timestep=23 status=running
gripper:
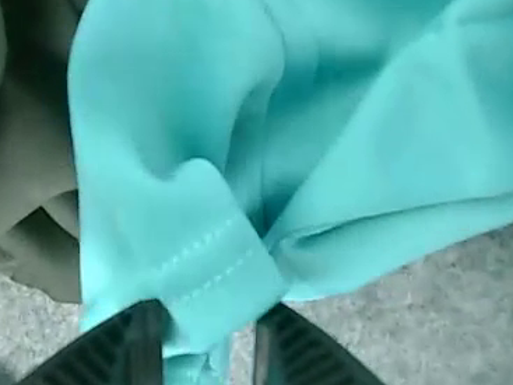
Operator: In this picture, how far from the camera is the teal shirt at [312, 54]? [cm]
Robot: Roughly 14.0 centimetres
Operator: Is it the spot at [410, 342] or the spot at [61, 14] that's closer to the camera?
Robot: The spot at [61, 14]
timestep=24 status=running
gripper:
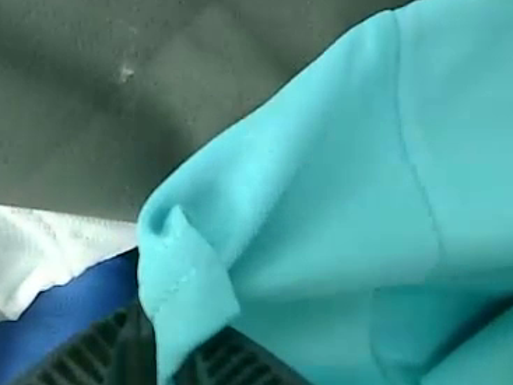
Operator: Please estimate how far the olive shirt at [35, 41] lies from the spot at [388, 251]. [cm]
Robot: Roughly 9.3 centimetres
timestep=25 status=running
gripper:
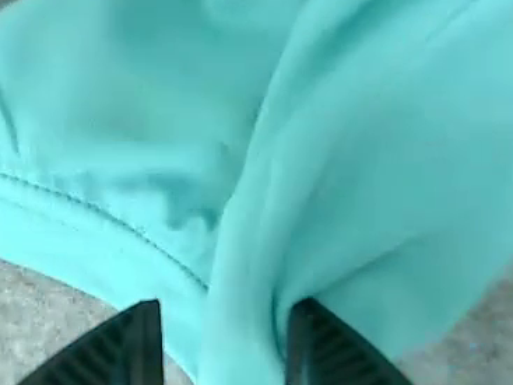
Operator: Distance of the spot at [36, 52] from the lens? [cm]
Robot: Roughly 16.2 centimetres
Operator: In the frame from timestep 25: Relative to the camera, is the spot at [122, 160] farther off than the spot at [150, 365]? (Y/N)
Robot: Y
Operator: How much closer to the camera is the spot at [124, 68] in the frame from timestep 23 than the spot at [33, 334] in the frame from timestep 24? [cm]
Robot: 3.8 centimetres
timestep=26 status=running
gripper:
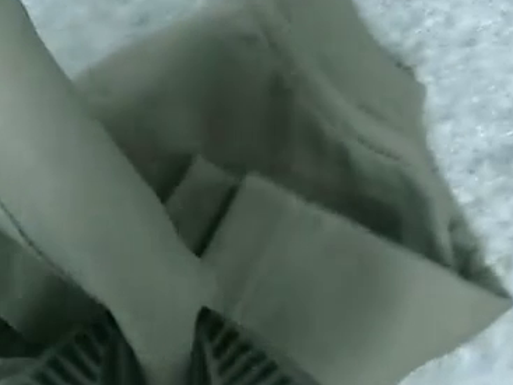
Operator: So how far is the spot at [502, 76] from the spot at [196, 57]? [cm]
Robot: Roughly 9.9 centimetres
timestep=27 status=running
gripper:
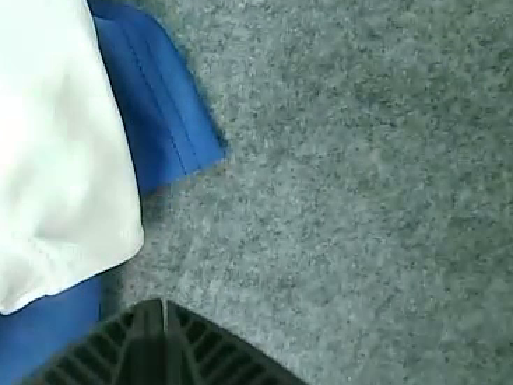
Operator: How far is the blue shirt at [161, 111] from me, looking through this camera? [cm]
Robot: Roughly 23.0 centimetres
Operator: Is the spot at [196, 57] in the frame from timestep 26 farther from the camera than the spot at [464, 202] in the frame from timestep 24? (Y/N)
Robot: Y
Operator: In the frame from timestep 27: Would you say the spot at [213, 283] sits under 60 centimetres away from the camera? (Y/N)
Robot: Y
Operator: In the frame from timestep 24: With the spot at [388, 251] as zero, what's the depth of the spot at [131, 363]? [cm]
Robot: Roughly -4.0 centimetres
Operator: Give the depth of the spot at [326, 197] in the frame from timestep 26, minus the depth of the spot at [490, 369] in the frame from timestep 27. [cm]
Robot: -7.5 centimetres
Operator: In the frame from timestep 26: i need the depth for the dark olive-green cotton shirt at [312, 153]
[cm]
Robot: Roughly 18.7 centimetres
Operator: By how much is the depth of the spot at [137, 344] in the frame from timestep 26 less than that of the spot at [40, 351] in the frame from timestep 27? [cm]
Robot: 8.6 centimetres
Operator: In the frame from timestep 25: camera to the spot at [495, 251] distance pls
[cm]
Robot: Roughly 17.1 centimetres
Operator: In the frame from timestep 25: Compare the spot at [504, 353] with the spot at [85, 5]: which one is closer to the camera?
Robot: The spot at [85, 5]
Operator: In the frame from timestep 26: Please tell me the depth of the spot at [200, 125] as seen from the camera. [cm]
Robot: Roughly 18.5 centimetres
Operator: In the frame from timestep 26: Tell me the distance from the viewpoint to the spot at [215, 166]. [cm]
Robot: Roughly 18.2 centimetres
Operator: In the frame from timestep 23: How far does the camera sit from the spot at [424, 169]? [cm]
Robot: Roughly 13.3 centimetres
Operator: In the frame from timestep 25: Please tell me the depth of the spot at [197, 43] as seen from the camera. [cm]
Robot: Roughly 16.2 centimetres
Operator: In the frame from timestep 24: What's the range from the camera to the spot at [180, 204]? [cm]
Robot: Roughly 12.9 centimetres
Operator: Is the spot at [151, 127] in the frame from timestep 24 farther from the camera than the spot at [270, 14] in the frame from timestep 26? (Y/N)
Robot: N
